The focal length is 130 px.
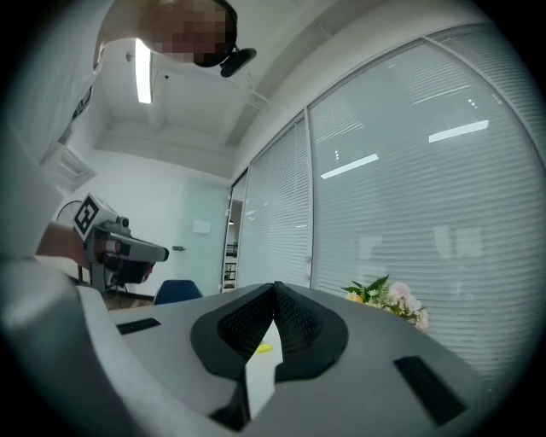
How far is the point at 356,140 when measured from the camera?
518 mm

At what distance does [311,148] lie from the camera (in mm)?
779

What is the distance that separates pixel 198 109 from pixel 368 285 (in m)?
3.264

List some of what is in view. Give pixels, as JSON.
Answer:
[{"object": "yellow block", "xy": [264, 348]}]

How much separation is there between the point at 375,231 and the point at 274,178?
0.905 m

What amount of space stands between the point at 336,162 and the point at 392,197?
1.113ft

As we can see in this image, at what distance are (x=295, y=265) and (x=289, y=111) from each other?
1.412 m

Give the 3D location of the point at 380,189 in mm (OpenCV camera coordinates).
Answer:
(422, -118, 415)

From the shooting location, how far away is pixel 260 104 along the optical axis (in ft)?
5.392

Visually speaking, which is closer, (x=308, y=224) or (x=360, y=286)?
(x=360, y=286)

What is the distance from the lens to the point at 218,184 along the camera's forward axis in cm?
236.5

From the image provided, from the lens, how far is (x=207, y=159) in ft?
7.682

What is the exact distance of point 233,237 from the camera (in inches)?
93.88

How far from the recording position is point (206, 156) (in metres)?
2.336

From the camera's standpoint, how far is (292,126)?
1057 millimetres

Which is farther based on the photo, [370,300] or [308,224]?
[308,224]

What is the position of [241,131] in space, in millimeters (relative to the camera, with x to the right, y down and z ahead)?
(-695, -1877, 2390)

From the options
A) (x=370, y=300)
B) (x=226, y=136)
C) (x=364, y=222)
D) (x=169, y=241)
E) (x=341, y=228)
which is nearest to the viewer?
(x=370, y=300)
